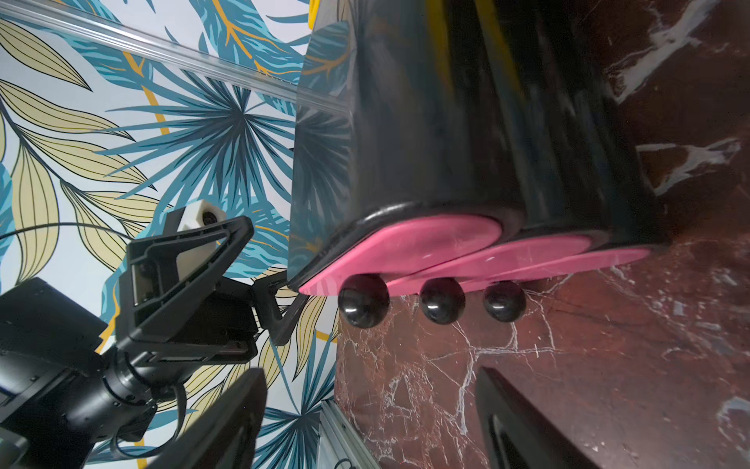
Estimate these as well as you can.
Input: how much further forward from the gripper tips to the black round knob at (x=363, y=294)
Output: ~5.0 cm
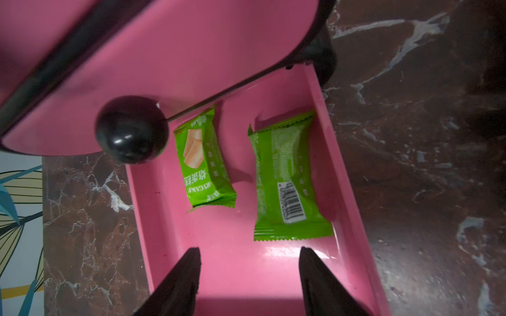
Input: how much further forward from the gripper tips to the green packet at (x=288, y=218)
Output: ~2.4 cm
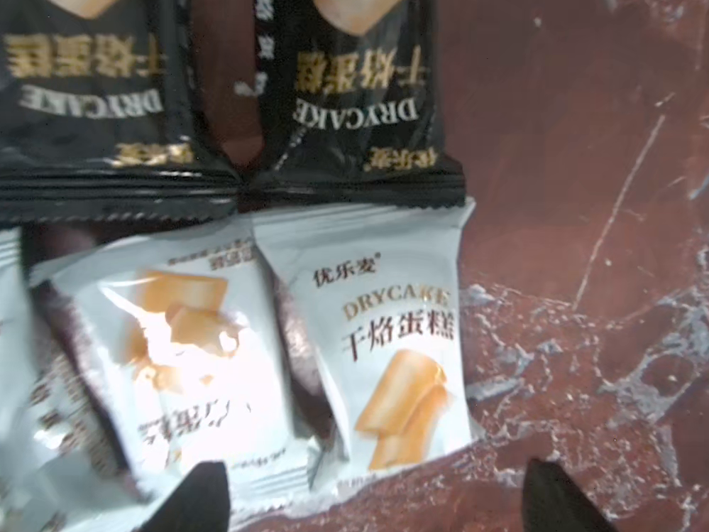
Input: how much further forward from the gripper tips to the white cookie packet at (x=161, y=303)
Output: ~2.9 cm
